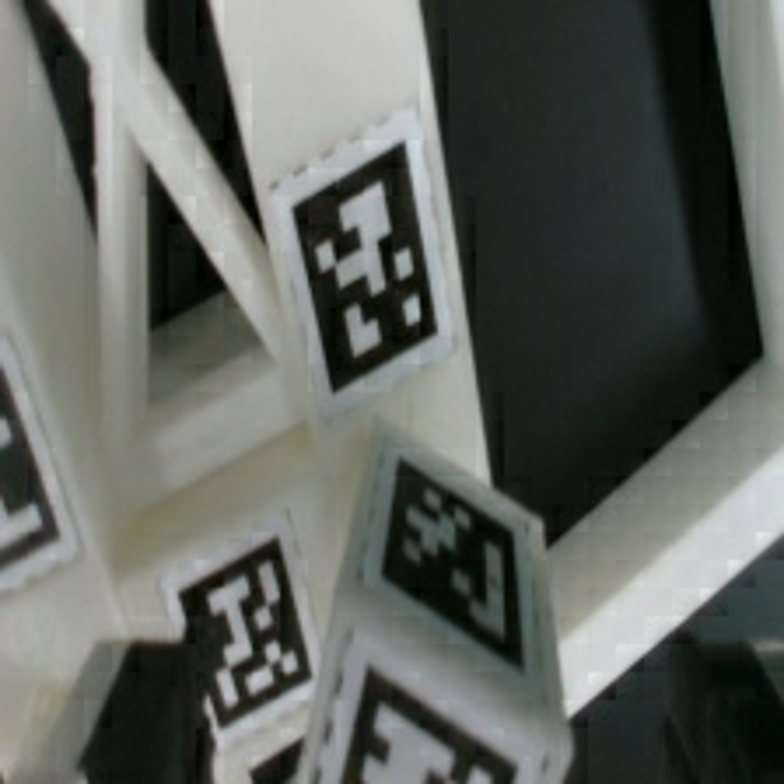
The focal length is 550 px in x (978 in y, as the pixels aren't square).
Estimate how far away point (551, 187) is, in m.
0.197
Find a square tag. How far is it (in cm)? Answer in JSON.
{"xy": [362, 250], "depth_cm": 9.6}
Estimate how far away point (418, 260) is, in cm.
9.7
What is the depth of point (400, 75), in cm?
9.0
